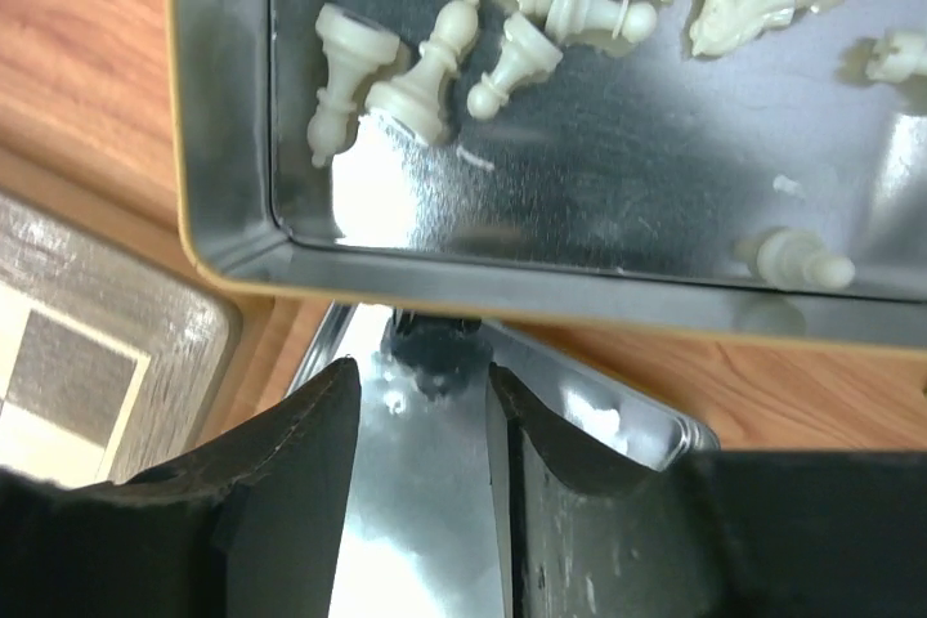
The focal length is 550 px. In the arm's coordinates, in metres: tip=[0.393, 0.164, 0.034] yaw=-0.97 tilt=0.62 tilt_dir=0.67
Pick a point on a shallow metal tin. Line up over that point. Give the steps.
Shallow metal tin: pixel (666, 153)
Going straight down, the gripper lands at: (425, 355)
Error right in the picture ≈ 0.065 m
Error up in the picture ≈ 0.056 m
Picture right, in the arm's axes = (cos(yaw), sin(yaw)) = (cos(-0.97), sin(-0.97)) = (0.565, -0.825)
Picture up, in the arm's axes = (-sin(yaw), cos(yaw)) = (0.825, 0.565)
Move = error right · picture right + error up · picture up = 0.065 · (0.565, -0.825) + 0.056 · (0.825, 0.565) = (0.083, -0.022) m
Target = tip + move = (0.393, 0.164) + (0.083, -0.022) = (0.476, 0.142) m
Length of the move = √(0.083² + (-0.022)²) = 0.086 m
Already lined up (within 0.02 m)? 0.086 ≥ 0.02, so no
